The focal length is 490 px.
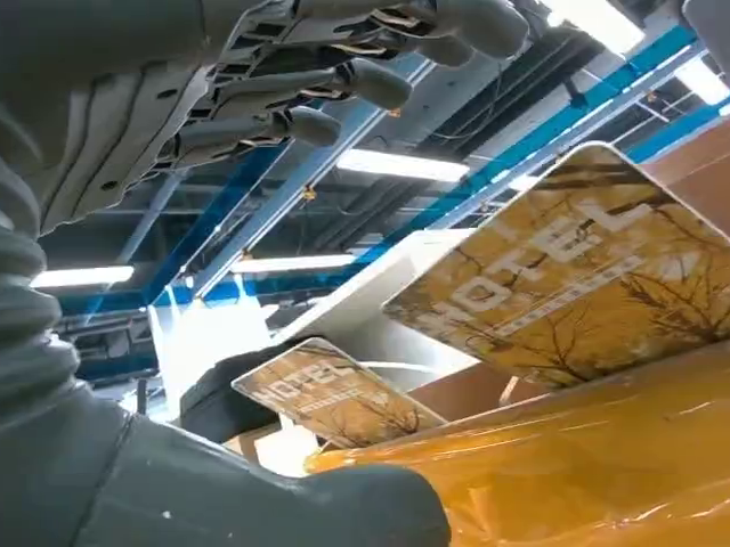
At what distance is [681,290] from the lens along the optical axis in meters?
0.075

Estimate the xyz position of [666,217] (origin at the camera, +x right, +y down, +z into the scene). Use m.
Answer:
(0.042, -0.008, 0.065)

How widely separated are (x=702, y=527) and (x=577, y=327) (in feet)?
0.140

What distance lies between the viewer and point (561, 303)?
0.277 feet

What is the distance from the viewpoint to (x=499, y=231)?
7.4 cm

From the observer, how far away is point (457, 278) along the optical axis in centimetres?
8.5

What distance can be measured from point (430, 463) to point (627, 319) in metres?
0.074

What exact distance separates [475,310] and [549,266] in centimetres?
1.8

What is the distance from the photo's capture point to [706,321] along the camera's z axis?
0.262 ft

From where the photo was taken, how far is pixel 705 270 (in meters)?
0.071

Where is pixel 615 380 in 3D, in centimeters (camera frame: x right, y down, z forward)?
(5.1, 2.2, 9.5)

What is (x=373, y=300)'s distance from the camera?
0.699 m

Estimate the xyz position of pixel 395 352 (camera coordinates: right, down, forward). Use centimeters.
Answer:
(4.7, 12.0, 74.2)

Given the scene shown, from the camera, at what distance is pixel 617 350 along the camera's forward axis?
0.092 m

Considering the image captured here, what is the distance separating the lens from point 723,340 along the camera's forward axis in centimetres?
8.3
